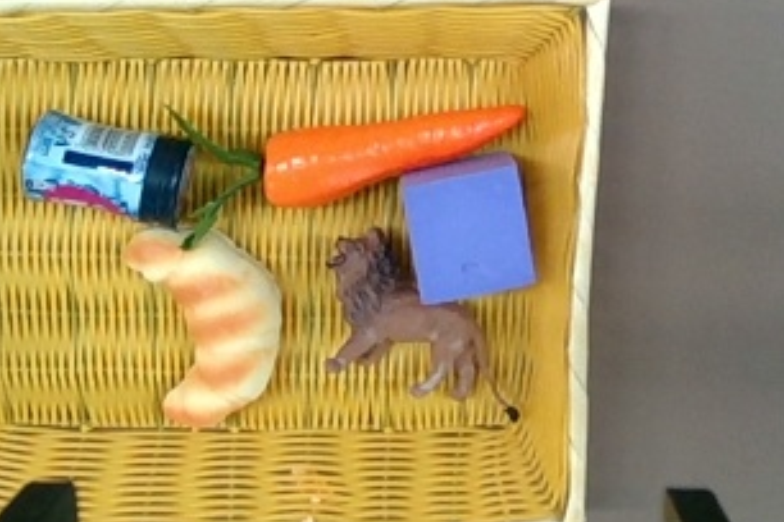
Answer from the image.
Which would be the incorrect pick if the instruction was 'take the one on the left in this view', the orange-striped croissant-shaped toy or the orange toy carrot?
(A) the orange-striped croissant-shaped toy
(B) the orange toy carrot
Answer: B
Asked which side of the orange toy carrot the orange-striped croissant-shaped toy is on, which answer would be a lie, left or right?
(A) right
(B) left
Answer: A
